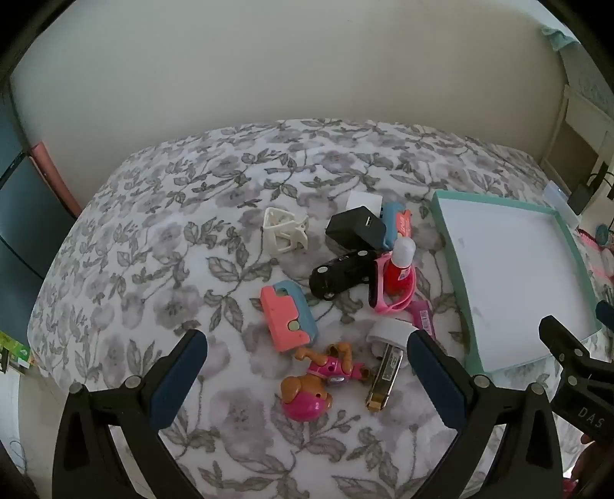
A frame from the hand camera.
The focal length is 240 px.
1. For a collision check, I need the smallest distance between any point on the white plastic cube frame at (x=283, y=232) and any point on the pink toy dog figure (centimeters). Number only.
10.9
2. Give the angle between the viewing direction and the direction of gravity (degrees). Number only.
37
